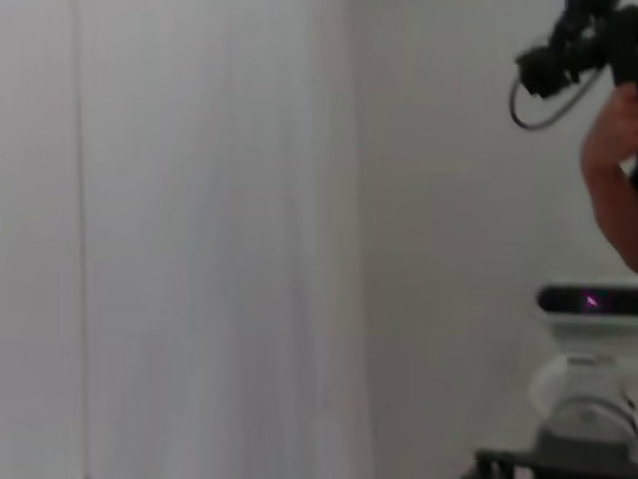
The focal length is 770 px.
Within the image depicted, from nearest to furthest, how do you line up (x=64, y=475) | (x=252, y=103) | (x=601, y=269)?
(x=64, y=475), (x=252, y=103), (x=601, y=269)

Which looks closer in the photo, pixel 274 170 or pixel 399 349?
pixel 274 170

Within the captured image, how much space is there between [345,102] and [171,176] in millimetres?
886

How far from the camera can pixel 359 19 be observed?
6.032 feet

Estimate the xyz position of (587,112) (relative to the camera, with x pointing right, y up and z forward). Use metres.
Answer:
(0.581, 0.274, 1.693)

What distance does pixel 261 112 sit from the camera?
1193mm

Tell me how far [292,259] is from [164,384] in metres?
0.476

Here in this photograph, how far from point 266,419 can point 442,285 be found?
72.5cm

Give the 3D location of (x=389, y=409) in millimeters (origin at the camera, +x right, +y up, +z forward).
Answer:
(158, -385, 1756)

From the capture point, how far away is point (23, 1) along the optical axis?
0.657 m

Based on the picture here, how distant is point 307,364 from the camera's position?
1321 millimetres

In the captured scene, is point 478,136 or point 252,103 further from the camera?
point 478,136

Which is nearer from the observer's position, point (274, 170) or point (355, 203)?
point (274, 170)

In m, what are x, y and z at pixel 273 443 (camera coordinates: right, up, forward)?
(-0.067, -0.301, 1.142)

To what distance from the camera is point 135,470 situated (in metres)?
0.776

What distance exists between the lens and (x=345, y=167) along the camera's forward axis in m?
1.673

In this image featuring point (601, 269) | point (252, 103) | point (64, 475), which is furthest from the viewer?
point (601, 269)

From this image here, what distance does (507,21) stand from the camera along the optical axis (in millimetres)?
1753

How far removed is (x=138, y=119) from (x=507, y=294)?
3.581 feet

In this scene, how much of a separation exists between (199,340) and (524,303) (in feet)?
3.154

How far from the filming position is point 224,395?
3.244ft

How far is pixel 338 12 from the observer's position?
5.600 ft

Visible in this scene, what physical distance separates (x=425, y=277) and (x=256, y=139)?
0.719m
